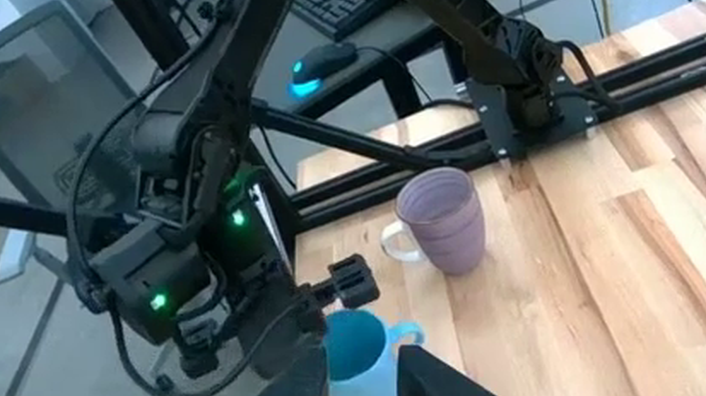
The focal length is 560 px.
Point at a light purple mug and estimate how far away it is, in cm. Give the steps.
Location: (440, 209)
Opposite edges: (428, 258), (454, 169)
Apparent size = sqrt((454 - 428)^2 + (258 - 169)^2) = 93 px
Real size ≈ 9.9 cm
Depth = focal length * real size / apparent size = 560 * 9.9 / 93 = 59.6 cm
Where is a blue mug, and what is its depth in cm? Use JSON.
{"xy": [371, 390], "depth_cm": 50.6}
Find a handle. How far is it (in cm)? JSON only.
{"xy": [409, 256], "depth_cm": 63.4}
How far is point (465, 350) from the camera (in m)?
0.573
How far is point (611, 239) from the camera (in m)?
0.581
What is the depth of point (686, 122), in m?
0.637
